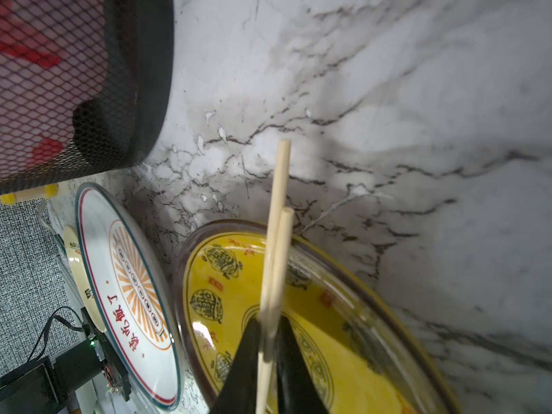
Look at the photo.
For a straight-on approach to the yellow plate at pixel (372, 371), shift the end effector 38 millimetres right and 2 millimetres down.
Along where the gripper points, the separation between its tips and the cream plate at pixel (126, 276) is 123 millimetres.
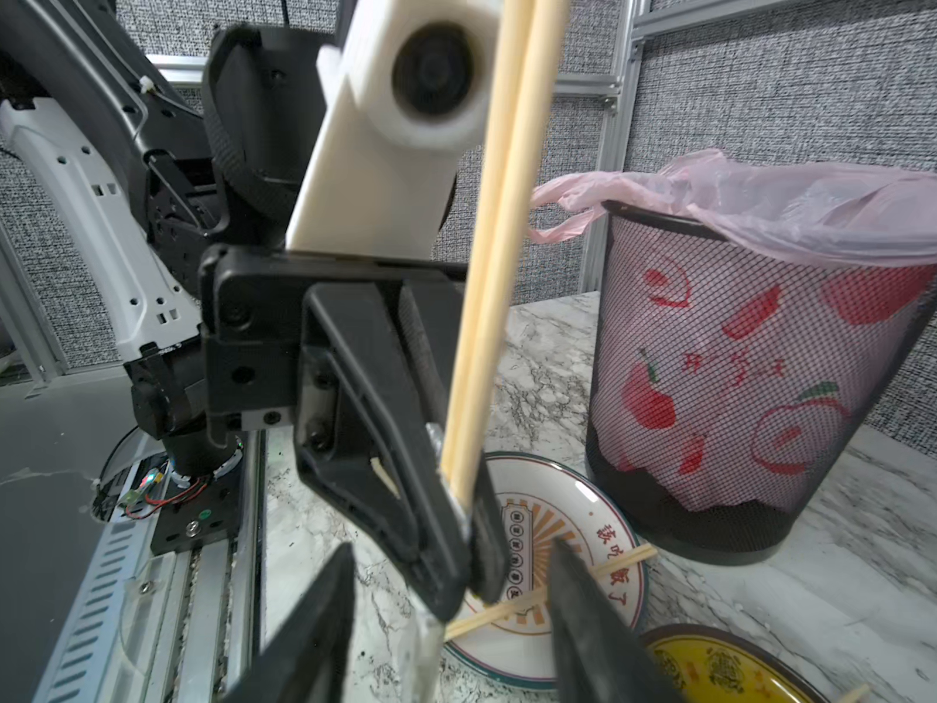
Along where the gripper points, the separation between its tips and the white plate at pixel (550, 501) is 221 millimetres.
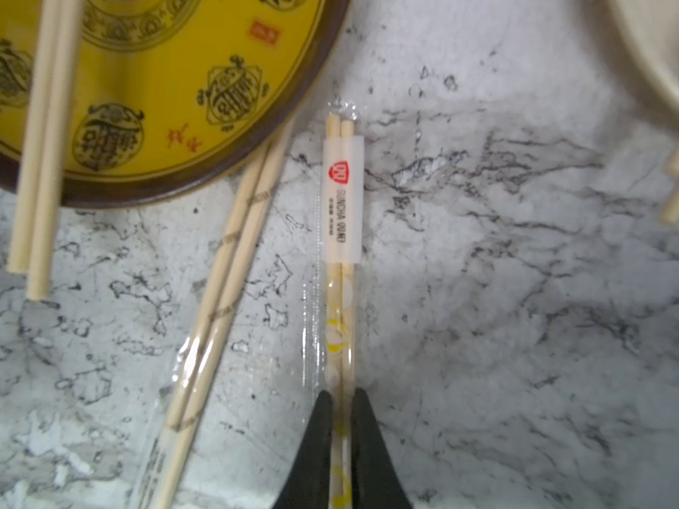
Along where the gripper points, the separation between its tips and the yellow plate at pixel (196, 73) is 45 millimetres.
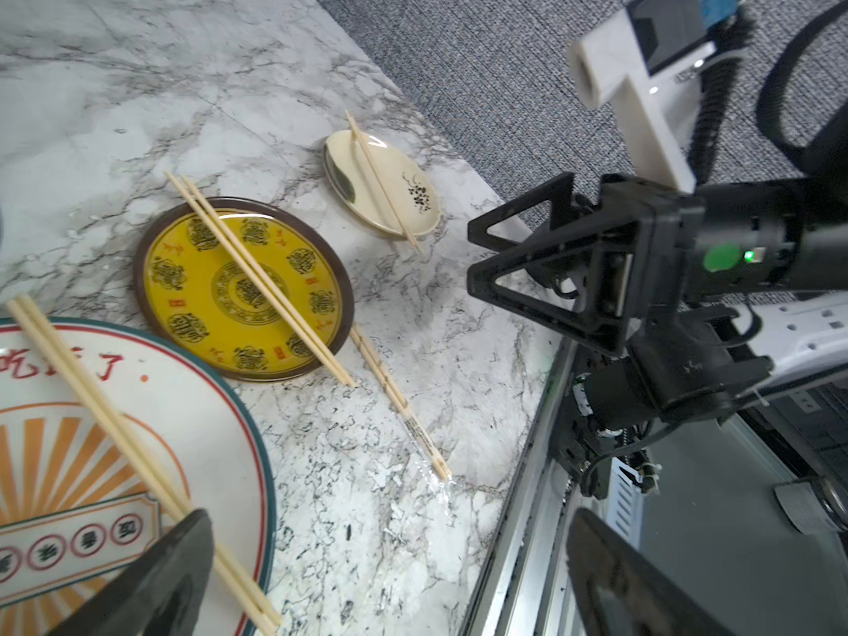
Along where the gripper points, the separation between its tips and the cream plate at pixel (9, 509) is 38 millimetres.
